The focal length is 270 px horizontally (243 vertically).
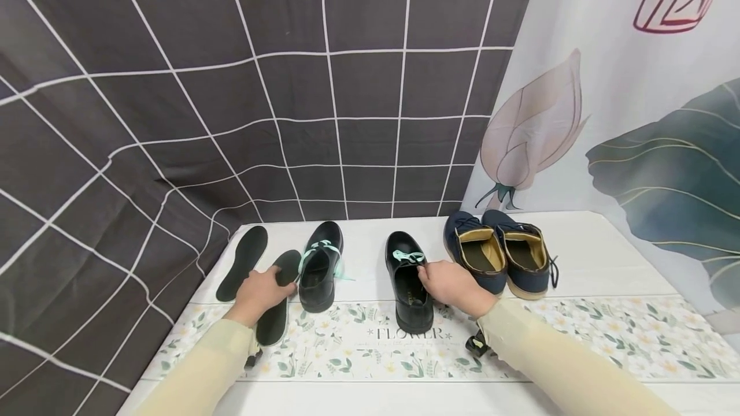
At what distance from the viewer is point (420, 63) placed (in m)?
0.465

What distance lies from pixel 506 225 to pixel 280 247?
55.1cm

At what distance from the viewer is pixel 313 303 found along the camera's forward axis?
1.798 ft

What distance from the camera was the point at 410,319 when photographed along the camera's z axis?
1.587ft

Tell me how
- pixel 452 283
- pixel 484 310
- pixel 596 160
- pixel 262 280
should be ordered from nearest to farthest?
pixel 484 310
pixel 452 283
pixel 262 280
pixel 596 160

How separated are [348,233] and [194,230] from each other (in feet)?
1.151

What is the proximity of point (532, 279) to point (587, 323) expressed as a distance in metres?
0.125

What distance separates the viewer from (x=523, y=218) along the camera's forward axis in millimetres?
713

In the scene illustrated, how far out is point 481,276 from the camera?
0.510 m

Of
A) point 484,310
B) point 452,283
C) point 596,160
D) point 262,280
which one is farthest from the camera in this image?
point 596,160

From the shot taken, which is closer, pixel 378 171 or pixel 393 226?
pixel 378 171

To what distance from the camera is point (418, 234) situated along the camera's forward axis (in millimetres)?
700

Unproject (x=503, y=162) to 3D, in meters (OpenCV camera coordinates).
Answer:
(0.323, -0.117, 0.636)

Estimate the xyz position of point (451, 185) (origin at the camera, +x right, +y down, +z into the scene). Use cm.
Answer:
(21.1, -6.1, 66.9)

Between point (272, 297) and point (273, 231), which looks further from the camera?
point (273, 231)

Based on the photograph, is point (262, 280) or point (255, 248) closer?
point (262, 280)

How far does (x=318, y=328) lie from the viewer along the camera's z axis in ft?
1.755

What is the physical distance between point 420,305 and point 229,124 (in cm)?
50.4

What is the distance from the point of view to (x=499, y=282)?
20.48 inches

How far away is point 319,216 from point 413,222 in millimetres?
261

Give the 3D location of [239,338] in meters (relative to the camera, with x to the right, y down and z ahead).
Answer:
(-0.196, 0.225, 0.421)

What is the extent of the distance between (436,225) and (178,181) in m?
0.610

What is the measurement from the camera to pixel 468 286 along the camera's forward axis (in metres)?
0.454
